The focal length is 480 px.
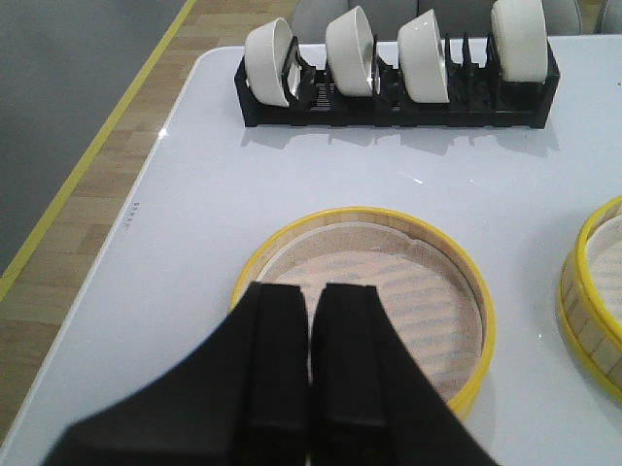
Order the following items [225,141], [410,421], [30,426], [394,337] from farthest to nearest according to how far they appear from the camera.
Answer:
[225,141] → [30,426] → [394,337] → [410,421]

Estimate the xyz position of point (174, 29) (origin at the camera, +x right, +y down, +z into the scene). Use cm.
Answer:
(-76.1, -100.8, 265.7)

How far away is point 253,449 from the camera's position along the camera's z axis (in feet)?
0.24

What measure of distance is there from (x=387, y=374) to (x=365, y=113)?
23.10 inches

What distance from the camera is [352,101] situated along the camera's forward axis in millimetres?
654

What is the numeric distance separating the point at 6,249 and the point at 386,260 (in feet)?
5.04

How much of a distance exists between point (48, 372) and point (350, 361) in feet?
1.56

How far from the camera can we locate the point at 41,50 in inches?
69.08

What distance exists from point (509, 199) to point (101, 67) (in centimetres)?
201.3

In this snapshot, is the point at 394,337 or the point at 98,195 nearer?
the point at 394,337

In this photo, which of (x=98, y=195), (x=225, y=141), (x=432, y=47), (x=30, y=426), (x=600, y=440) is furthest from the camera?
(x=98, y=195)

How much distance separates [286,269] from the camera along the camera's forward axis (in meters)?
0.48

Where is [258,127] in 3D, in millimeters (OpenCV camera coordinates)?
(-77, -120, 683)

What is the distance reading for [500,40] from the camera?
569 mm

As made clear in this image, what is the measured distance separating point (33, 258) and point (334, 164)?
1436mm

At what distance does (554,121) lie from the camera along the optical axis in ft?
2.06

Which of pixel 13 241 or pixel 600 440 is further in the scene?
pixel 13 241

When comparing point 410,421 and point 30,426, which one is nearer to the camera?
point 410,421

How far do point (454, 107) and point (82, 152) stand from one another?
1.74 metres

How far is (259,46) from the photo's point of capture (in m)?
0.62

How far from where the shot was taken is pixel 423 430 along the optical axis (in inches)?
2.77

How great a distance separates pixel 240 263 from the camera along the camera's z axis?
526mm

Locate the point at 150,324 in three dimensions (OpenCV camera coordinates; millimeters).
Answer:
(-163, 115, 484)
